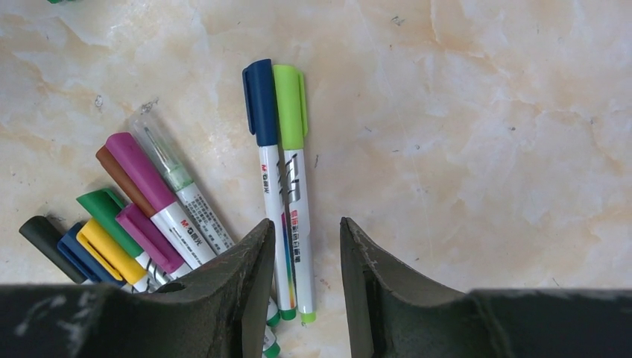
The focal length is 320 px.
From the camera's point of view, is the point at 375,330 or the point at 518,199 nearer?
the point at 375,330

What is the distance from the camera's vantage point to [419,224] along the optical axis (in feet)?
0.61

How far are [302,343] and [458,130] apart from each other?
15.5 centimetres

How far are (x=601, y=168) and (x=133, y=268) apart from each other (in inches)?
10.62

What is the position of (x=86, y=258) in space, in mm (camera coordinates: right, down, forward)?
(-121, 41, 168)

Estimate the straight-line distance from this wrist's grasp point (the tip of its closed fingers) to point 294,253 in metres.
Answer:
0.03

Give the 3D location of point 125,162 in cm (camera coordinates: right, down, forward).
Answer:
(-9.2, -0.9, 15.4)

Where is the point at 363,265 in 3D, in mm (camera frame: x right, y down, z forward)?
(13, 24, 91)

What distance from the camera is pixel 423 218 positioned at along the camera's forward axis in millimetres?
185

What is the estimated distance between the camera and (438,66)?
169 millimetres

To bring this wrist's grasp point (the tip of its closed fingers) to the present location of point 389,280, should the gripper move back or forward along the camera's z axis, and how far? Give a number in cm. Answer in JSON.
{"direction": "back", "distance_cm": 6.9}

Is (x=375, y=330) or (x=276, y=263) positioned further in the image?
(x=276, y=263)

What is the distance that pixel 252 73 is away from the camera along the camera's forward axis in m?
0.15

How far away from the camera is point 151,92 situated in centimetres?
16.3

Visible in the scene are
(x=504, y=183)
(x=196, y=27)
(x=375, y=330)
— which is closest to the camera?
(x=375, y=330)

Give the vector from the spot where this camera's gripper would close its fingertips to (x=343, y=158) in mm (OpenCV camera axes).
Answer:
(19, -33, 27)

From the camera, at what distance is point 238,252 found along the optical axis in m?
0.10

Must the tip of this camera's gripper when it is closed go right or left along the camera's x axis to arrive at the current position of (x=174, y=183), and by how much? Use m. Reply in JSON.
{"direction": "left", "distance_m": 0.068}

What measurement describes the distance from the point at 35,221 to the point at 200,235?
0.284 ft

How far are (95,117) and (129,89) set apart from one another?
0.076 feet

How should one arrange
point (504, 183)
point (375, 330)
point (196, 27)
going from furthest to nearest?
point (504, 183) → point (196, 27) → point (375, 330)

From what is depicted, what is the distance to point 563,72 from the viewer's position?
0.568 ft

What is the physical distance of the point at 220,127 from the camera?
16.9 cm

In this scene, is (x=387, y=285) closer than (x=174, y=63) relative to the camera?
Yes

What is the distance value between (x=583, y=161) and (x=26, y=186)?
308 millimetres

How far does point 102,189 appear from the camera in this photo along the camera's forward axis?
16.6cm

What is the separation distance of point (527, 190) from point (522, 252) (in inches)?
1.51
